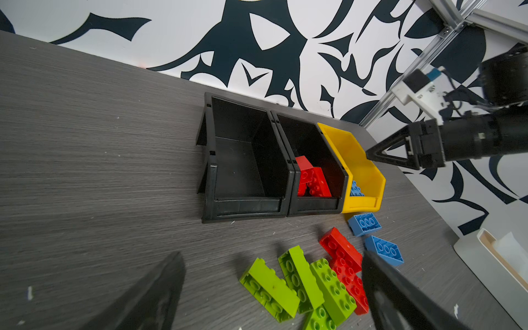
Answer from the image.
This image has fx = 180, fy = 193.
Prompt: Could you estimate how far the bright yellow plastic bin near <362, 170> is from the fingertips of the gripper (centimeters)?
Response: roughly 39.6 centimeters

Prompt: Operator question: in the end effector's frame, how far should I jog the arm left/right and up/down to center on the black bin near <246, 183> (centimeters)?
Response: 3.7 centimeters to the left and 9.2 centimeters down

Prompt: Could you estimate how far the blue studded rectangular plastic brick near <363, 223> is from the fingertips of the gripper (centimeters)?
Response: roughly 32.1 centimeters

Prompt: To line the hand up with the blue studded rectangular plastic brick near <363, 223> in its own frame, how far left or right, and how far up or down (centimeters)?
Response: 18.2 centimeters to the right and 17.4 centimeters down

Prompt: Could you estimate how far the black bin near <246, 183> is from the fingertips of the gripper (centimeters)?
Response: roughly 22.9 centimeters

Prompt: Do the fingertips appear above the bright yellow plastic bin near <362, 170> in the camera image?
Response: no

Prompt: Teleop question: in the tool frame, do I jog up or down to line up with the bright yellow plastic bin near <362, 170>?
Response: down

